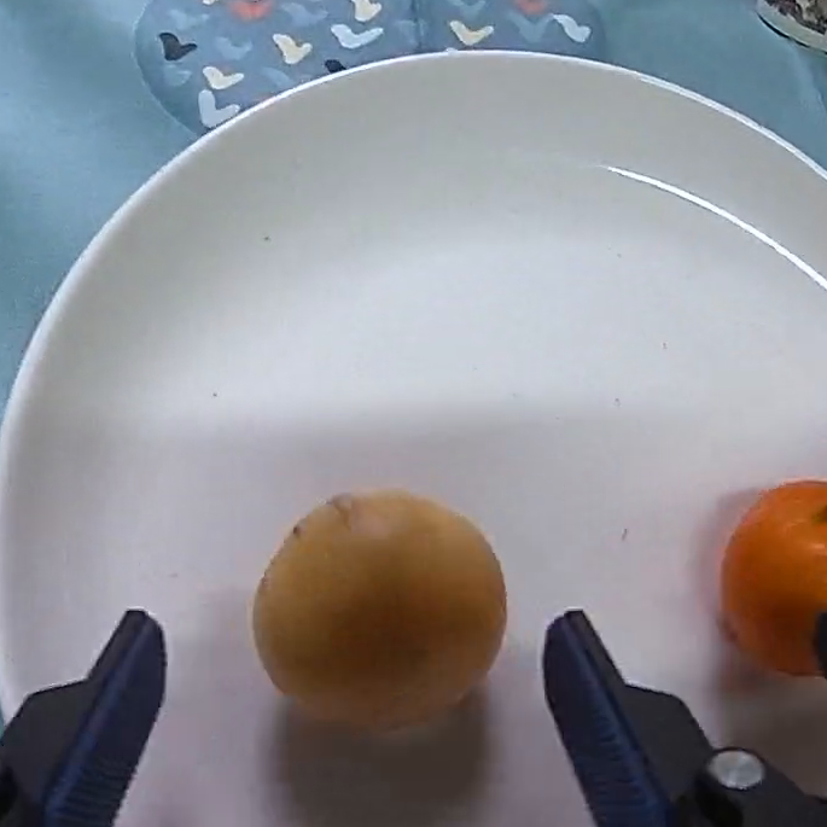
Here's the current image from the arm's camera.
What's the actual width across the tan round fruit located at column 382, row 599 in cm? roughly 4.1 cm
How far from the camera would you say the white plate is in cm? roughly 18.5 cm
Depth reading at the tan round fruit located at column 382, row 599 in cm? roughly 11.2 cm
